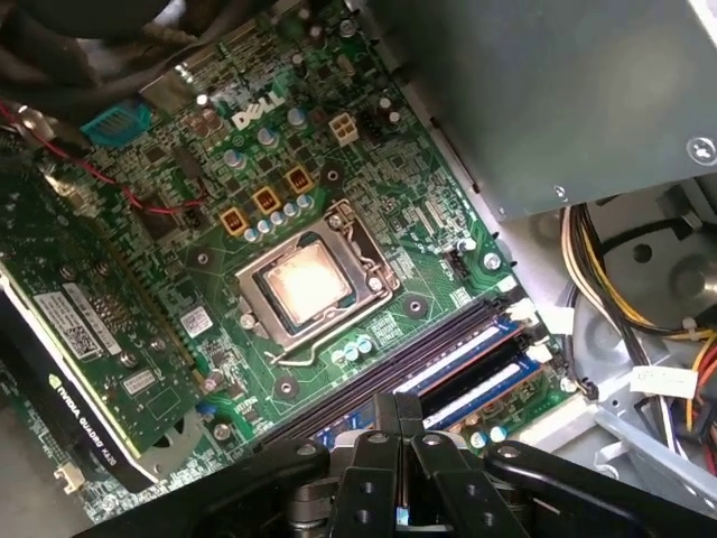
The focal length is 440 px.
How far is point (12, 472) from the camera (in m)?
0.20
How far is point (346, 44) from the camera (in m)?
0.21
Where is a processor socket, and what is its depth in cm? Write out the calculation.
Position in the image: (327, 274)
Opposite edges: (255, 318), (375, 243)
Apparent size = sqrt((375 - 255)**2 + (318 - 243)**2) = 142 px
True size ~ 6.8 cm
Depth = focal length * true size / apparent size = 440 * 6.8 / 142 = 21.1 cm
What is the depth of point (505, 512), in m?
0.08
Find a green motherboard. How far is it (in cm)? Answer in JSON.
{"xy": [242, 303], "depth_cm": 21.4}
